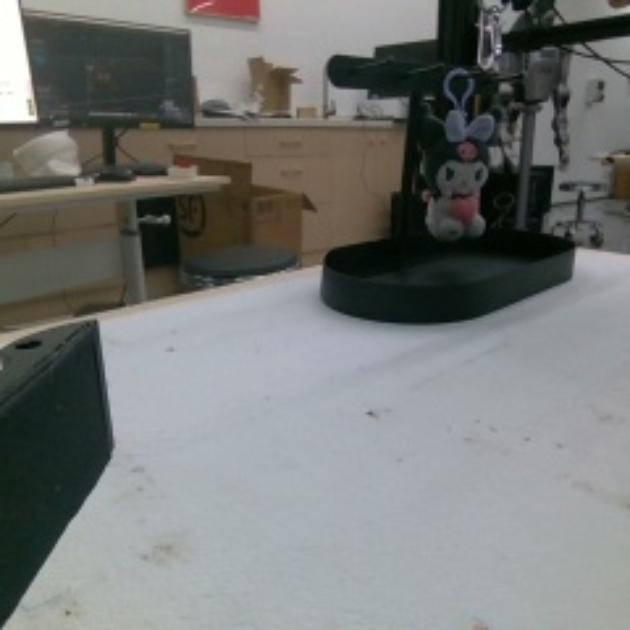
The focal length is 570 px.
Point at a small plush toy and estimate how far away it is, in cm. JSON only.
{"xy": [452, 140], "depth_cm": 51.9}
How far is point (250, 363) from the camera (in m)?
0.35
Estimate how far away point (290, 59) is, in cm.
311.8
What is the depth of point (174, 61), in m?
1.96
